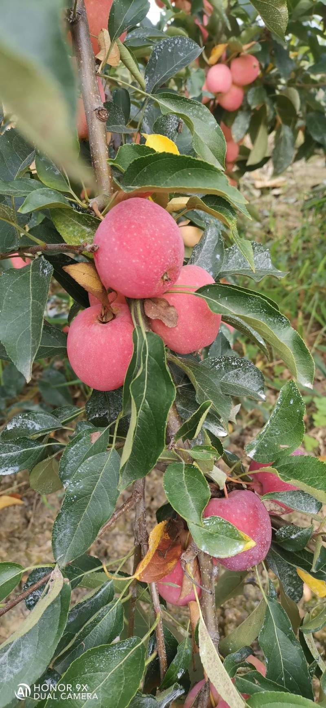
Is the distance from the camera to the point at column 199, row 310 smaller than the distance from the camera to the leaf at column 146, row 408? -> no
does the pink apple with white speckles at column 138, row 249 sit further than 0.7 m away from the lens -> no
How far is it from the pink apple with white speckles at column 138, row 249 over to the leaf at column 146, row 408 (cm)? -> roughly 10.5 cm
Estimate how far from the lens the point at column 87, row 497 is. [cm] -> Its depth is about 48.4 cm.
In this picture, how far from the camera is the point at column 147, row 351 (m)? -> Roughly 0.438 m from the viewpoint.
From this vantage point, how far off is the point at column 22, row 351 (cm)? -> Around 45.6 cm.
